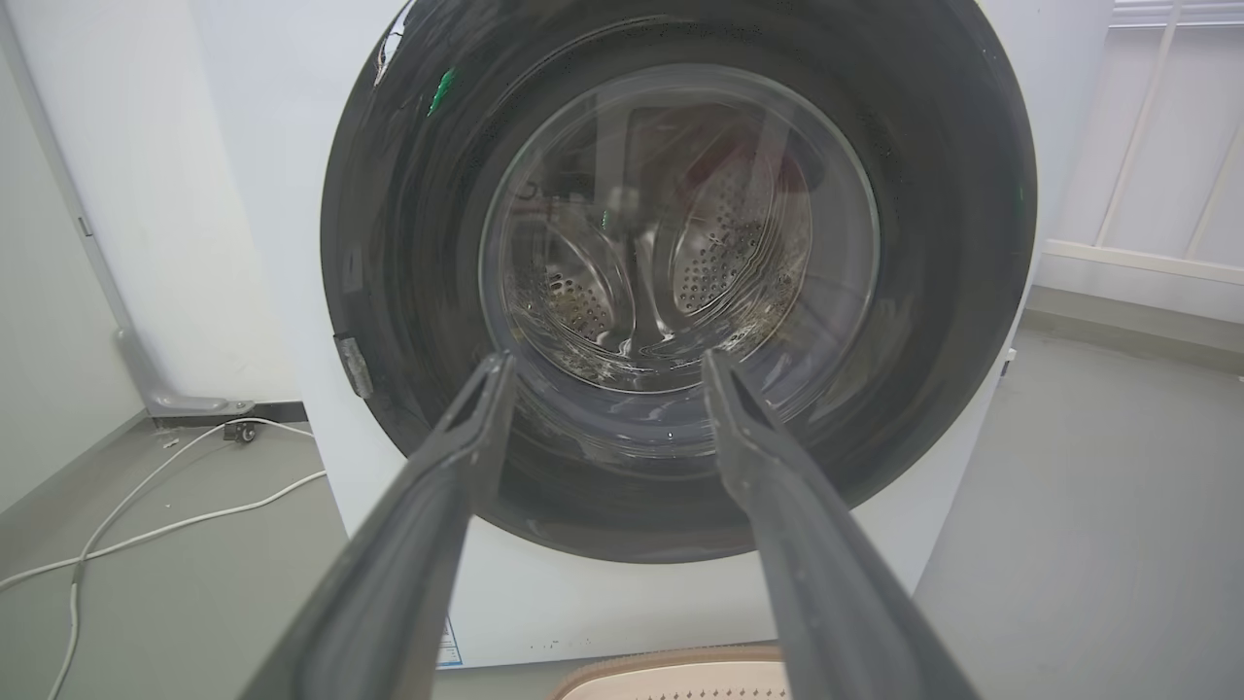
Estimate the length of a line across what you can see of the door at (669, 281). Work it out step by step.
Physical span ~ 48.6 cm
Edges: (324, 281), (1024, 281)
Apparent span = 1024 - 324 = 700 px
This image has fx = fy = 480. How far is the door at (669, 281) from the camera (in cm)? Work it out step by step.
Depth = focal length * physical span / apparent span = 480 * 48.6 / 700 = 33.3 cm
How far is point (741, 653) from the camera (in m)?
0.44
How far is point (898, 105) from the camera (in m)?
0.29
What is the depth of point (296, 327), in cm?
35.3
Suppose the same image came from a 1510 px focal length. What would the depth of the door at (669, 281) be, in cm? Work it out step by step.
Depth = focal length * physical span / apparent span = 1510 * 48.6 / 700 = 104.8 cm
